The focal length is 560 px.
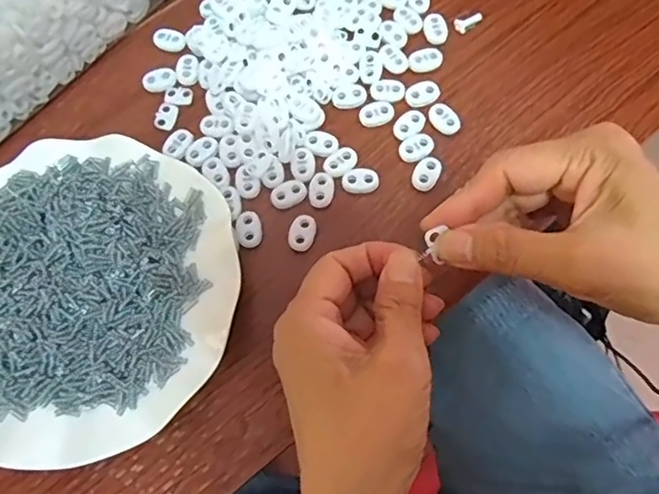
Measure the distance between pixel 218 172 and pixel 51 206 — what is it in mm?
99

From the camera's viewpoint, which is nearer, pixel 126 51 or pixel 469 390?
pixel 126 51

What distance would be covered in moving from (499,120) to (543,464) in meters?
0.24

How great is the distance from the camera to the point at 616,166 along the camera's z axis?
22.5 centimetres

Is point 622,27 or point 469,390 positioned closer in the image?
point 622,27

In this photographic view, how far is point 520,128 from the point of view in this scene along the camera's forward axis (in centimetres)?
36.2

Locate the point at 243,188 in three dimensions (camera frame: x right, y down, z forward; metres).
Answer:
(-0.054, -0.037, 0.351)

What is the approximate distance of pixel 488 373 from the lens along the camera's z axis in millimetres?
429

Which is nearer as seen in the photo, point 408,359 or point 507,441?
point 408,359

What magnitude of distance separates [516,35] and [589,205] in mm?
197

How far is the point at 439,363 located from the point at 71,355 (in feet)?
0.90

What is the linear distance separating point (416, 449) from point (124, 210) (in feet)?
0.71

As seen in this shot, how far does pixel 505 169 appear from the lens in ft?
0.80

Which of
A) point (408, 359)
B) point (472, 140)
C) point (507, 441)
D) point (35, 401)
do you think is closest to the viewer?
point (408, 359)

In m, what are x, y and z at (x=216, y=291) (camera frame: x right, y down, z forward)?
(-0.064, 0.026, 0.319)

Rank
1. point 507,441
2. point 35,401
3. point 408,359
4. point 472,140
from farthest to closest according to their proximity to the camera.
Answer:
point 507,441
point 472,140
point 35,401
point 408,359

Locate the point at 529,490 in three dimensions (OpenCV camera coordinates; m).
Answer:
(0.143, 0.174, 0.401)

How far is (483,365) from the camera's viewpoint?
0.43 metres

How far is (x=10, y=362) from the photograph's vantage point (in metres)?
0.30

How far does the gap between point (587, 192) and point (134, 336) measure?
24.1 cm

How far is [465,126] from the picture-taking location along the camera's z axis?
36.1 centimetres

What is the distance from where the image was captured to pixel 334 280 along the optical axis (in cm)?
25.7

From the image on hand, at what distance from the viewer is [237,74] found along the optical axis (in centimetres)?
37.0
